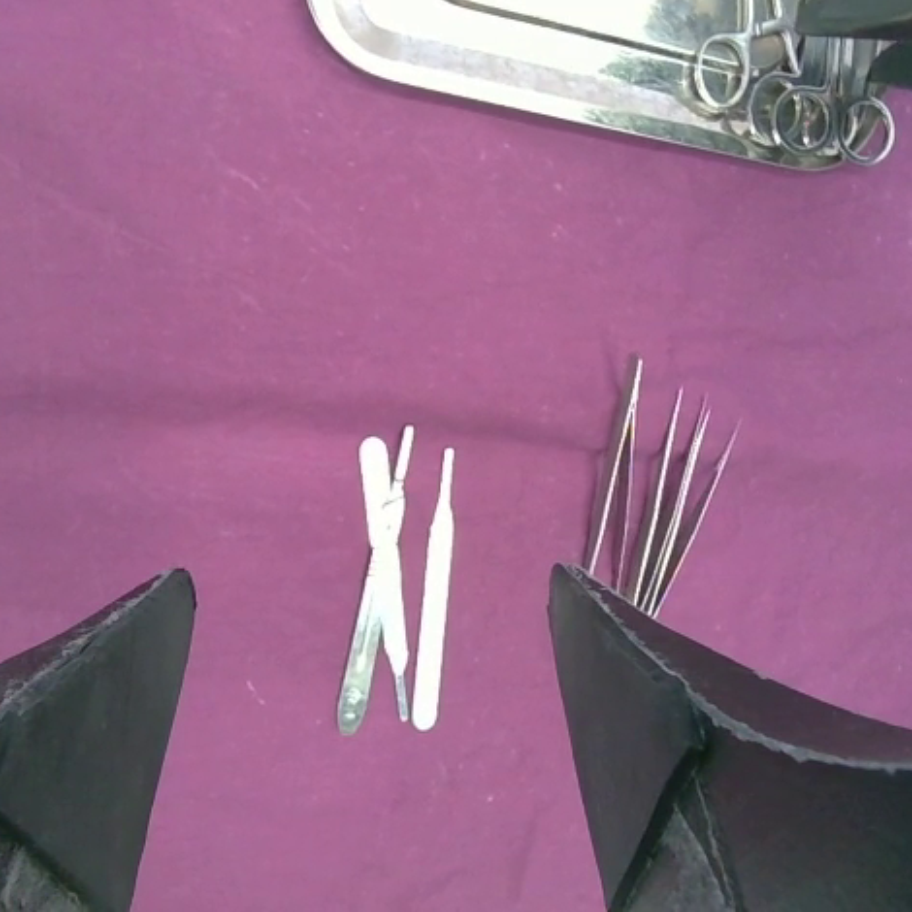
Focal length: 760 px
forward TCP travel left to the small shiny rectangular steel tray at pixel x=567, y=49: 238 mm.
jaw tips to the cloth at pixel x=193, y=257 forward along the gripper's pointing direction: 165 mm.
sideways offset of the small shiny rectangular steel tray at pixel x=567, y=49 from fingertips: Right: 71 mm.
the cloth at pixel x=193, y=257 L/R of the fingertips: Left.
